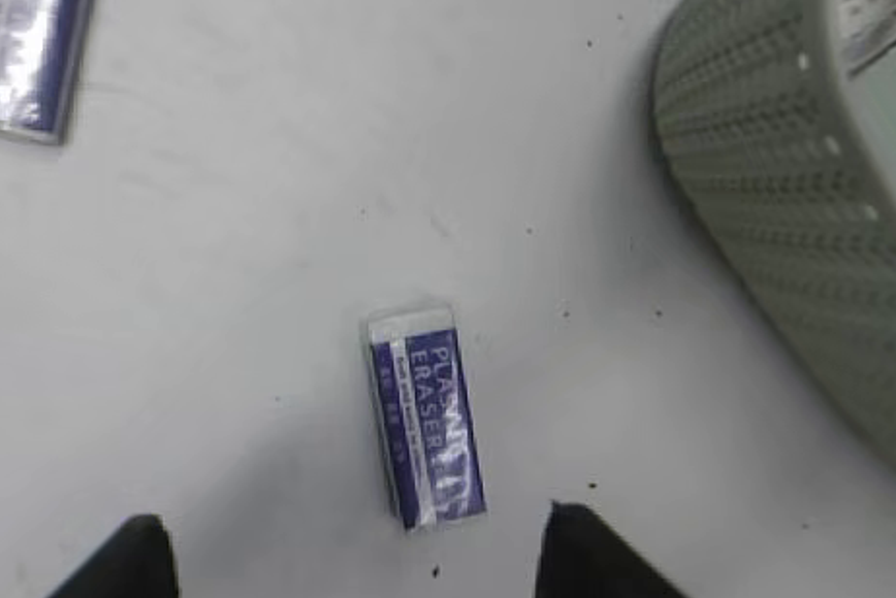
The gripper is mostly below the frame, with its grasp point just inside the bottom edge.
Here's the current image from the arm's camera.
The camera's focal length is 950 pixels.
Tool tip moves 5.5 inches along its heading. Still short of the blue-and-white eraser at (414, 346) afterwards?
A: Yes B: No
B
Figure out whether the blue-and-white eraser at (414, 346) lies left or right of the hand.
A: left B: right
B
